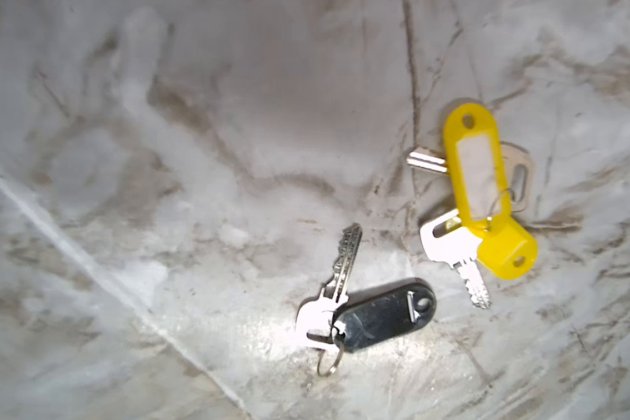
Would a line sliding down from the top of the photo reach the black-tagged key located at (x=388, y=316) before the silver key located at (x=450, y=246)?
no
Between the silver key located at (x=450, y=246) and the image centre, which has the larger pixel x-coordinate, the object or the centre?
the object
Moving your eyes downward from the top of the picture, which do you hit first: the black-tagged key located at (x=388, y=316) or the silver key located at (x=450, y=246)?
the silver key
